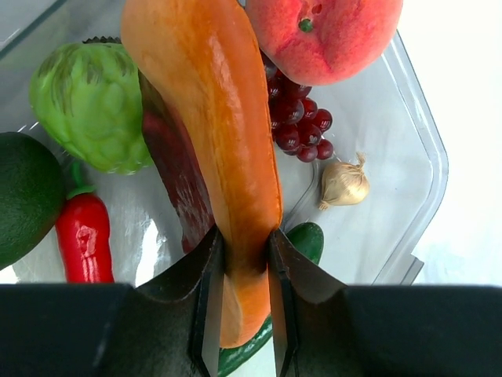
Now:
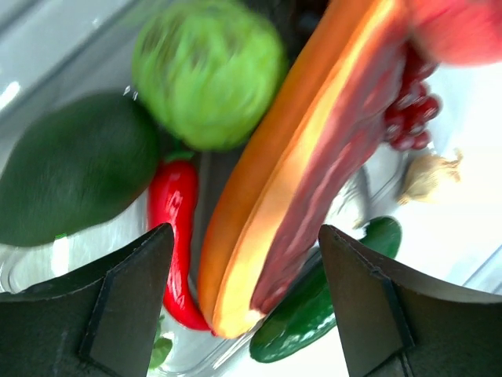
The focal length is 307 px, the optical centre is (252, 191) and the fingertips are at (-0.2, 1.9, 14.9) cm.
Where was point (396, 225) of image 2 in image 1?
[316, 228]
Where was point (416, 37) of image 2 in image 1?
[276, 65]
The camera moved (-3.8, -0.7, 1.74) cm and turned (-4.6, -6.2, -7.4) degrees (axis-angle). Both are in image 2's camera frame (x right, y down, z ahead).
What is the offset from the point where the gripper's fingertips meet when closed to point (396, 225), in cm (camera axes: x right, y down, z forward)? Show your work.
Same point in image 1: (316, 228)
Lens distortion: small
With the camera's turn undone = (316, 228) rotated by (4.6, 6.2, 7.4) degrees = (347, 214)
Disparity in x = 347 - 396 = -49 px
Pixels from centre = 347 - 252 = 95 px
Depth = (focal length · move right - pixels from centre · move ahead) / disparity = (307 · (-3.8) - 95 · 1.74) / (-49) = (-1166.6 - 165.3) / (-49) = -1331.9 / (-49) = 27.2 cm
Right of the camera = (x - centre x) · depth / focal length = (396 - 252) · 27.2 / 307 = 12.8 cm
Down from the camera = (y - centre y) · depth / focal length = (225 - 191) · 27.2 / 307 = 3.0 cm
From the fingertips = (right, down, depth) - fingertips = (12.8, 3.0, 27.2) - (-0.2, 1.9, 14.9) = (13.0, 1.1, 12.3) cm
Between the fingers? no
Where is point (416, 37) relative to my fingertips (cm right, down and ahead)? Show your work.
Same point in image 1: (276, 65)
Lens distortion: small
With the camera's turn undone = (276, 65) rotated by (4.6, 6.2, 7.4) degrees = (330, 39)
Disparity in x = 330 - 416 = -86 px
Pixels from centre = 330 - 252 = 78 px
Depth = (focal length · move right - pixels from centre · move ahead) / disparity = (307 · (-3.8) - 78 · 1.74) / (-86) = (-1166.6 - 135.72) / (-86) = -1302.32 / (-86) = 15.1 cm
Right of the camera ≈ 8.2 cm
Down from the camera ≈ -7.6 cm
From the fingertips = (right, down, depth) - fingertips = (8.2, -7.6, 15.1) - (-0.2, 1.9, 14.9) = (8.4, -9.5, 0.2) cm
Between the fingers? no
